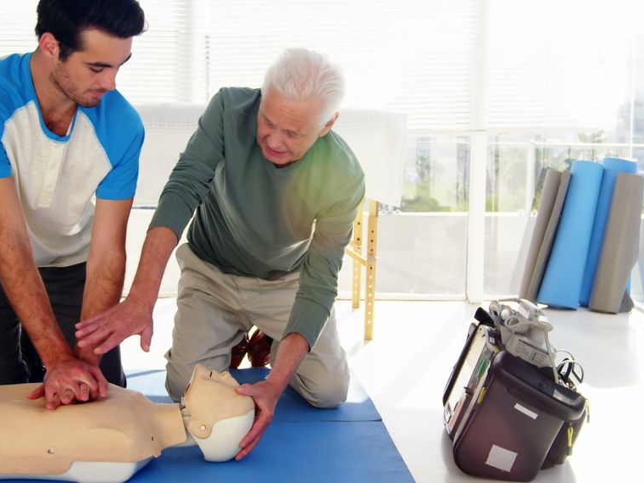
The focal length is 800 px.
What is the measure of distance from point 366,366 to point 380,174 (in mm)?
812

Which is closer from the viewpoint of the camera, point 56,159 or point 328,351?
point 56,159

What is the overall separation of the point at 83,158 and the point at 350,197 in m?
0.65

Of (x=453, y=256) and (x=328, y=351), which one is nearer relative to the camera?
(x=328, y=351)

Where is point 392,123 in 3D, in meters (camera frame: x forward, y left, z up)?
(3.28, -0.29, 0.48)

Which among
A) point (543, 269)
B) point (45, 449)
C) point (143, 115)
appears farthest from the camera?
point (543, 269)

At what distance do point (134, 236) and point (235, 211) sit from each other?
2.28m

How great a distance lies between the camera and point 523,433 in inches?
74.3

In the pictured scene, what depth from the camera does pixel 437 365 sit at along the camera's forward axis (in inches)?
116

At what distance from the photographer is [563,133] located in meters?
4.16

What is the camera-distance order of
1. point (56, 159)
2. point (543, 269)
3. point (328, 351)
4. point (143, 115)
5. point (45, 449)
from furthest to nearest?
point (543, 269) > point (143, 115) > point (328, 351) > point (56, 159) > point (45, 449)

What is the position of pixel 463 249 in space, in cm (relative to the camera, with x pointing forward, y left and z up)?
(429, -76, -4)

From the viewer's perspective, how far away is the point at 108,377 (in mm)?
2222

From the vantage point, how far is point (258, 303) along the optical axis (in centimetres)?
235

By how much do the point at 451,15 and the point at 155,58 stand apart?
5.11 ft

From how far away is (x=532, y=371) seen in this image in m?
1.89

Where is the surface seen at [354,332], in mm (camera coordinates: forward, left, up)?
(3430, -140, -390)

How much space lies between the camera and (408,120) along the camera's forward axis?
4.08 meters

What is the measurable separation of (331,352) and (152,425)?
0.72 m

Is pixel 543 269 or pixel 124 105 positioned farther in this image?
pixel 543 269

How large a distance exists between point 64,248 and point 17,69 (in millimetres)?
511

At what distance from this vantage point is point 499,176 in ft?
13.8

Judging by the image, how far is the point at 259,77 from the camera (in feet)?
13.8
